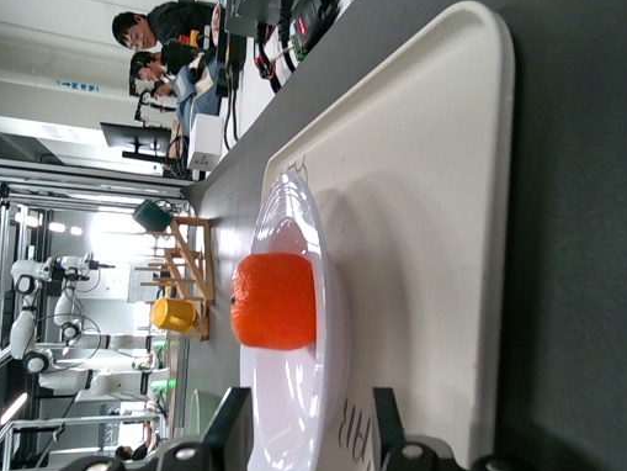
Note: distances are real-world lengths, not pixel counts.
- Distance (the spot at pixel column 479, row 160, the spot at pixel column 368, row 440): 14.9 cm
- camera range to the spot at pixel column 479, row 160: 17.5 cm
- viewer distance to the spot at pixel column 598, row 368: 11.9 cm
- farther one between the spot at pixel column 404, row 381 and the spot at pixel column 468, row 424: the spot at pixel column 404, row 381
- the spot at pixel column 368, row 440 camera range: 23.7 cm
- the spot at pixel column 249, row 433 depth (from camera): 17.1 cm
